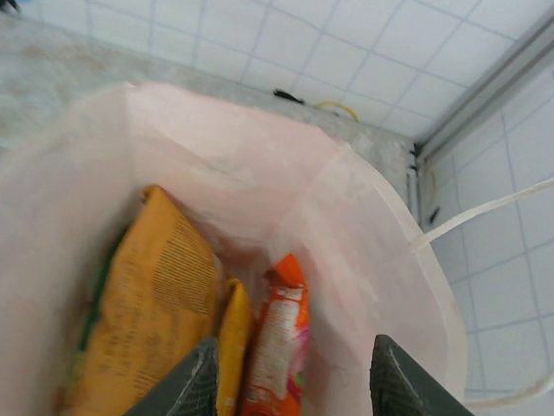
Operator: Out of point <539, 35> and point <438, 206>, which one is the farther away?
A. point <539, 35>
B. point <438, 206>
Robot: B. point <438, 206>
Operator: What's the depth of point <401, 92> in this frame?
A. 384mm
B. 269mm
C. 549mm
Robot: C. 549mm
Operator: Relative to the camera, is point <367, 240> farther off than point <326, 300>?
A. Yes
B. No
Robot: B. No
